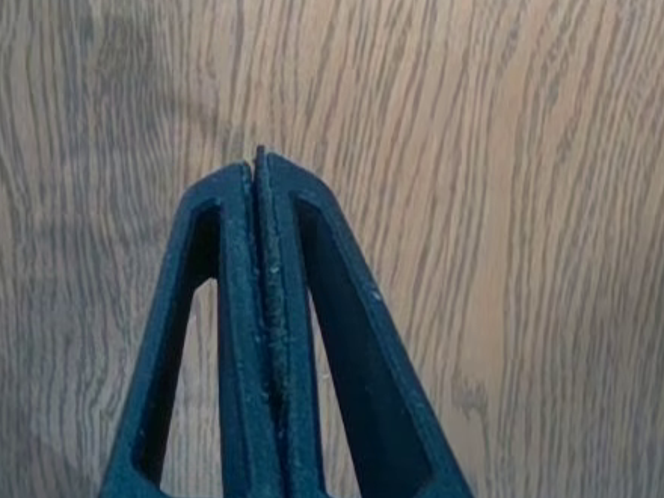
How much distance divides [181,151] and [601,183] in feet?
0.630

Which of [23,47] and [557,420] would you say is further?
[557,420]

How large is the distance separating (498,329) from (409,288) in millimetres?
51

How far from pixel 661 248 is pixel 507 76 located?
0.116 meters

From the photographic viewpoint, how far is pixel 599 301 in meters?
0.489

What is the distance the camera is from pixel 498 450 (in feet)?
1.682

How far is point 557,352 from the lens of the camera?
496 mm

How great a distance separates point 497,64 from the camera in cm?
43.4

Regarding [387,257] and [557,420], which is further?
[557,420]

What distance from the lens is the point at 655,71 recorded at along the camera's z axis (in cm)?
44.9

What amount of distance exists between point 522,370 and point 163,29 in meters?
0.242

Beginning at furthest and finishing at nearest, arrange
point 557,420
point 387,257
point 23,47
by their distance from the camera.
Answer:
1. point 557,420
2. point 387,257
3. point 23,47

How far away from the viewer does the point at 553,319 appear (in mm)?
488

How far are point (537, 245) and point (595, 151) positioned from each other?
5.0 cm

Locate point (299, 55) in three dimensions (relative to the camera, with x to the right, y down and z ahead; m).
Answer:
(-0.016, -0.084, 0.417)

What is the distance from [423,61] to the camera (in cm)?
42.8

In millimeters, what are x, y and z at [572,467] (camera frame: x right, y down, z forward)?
(120, 111, 525)

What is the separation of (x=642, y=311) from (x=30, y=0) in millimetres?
320

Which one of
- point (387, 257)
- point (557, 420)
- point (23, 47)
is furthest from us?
point (557, 420)

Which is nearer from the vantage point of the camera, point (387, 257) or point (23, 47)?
point (23, 47)

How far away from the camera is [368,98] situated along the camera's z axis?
1.410 ft

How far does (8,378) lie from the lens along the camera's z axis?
0.450 m

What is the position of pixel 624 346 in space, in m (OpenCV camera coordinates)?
(0.138, 0.047, 0.500)
